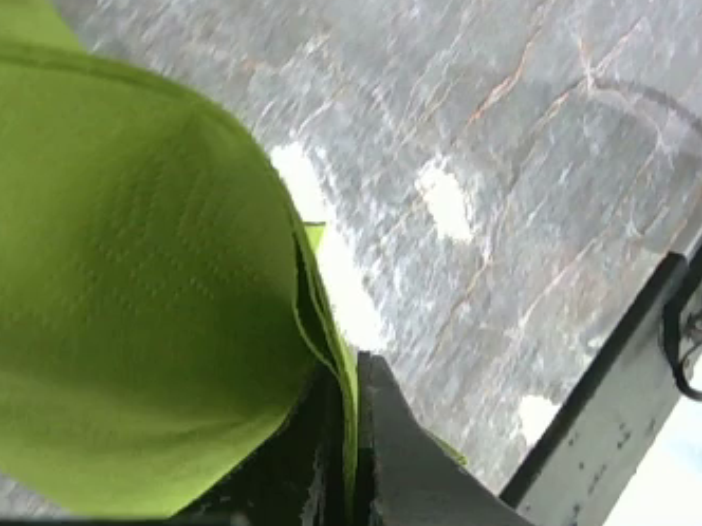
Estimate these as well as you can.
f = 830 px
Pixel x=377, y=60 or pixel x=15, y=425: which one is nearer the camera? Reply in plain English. Pixel x=15, y=425 is nearer.
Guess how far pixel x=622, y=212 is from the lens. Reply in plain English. 32.9 centimetres.
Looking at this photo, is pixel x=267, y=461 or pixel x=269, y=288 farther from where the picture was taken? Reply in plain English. Pixel x=269, y=288 is the farther one.
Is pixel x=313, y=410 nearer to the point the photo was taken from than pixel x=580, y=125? yes
